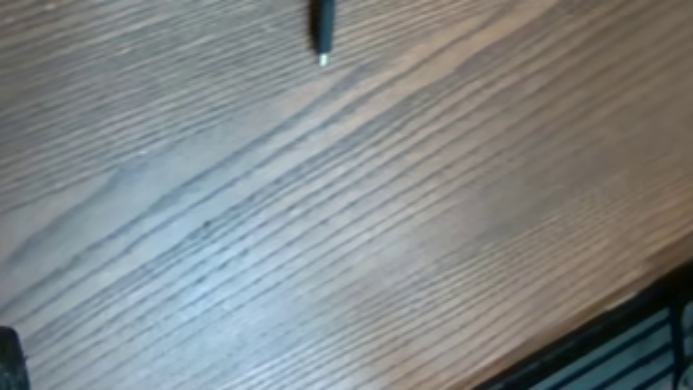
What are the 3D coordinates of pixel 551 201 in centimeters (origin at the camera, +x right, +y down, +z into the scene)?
(10.8, 0.3, 36.3)

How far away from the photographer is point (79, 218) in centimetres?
27.7

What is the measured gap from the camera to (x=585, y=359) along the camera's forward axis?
395 mm

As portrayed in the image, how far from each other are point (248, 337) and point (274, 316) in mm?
15

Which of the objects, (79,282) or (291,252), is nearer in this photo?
(79,282)

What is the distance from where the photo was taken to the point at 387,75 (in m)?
0.299

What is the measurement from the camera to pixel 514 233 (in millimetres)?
363

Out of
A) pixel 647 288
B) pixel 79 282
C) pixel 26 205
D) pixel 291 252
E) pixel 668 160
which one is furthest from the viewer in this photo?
pixel 647 288

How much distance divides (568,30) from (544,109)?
40mm

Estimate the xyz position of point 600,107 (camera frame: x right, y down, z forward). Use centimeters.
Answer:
(13.1, -4.5, 34.9)

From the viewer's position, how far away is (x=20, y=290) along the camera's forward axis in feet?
0.922

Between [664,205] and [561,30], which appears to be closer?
[561,30]

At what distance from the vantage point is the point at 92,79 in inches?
10.09

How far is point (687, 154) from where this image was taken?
1.267ft

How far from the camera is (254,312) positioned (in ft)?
1.069

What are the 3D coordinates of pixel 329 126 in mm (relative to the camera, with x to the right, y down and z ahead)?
(-7, -30, 299)

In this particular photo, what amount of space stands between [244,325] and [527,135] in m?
0.163

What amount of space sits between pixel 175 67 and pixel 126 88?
2.0cm

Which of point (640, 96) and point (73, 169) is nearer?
point (73, 169)

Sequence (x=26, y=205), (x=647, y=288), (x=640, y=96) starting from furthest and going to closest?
1. (x=647, y=288)
2. (x=640, y=96)
3. (x=26, y=205)

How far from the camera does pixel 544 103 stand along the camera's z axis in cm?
33.6

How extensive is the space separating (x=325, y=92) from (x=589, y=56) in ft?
0.454

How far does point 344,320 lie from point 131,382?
0.101m
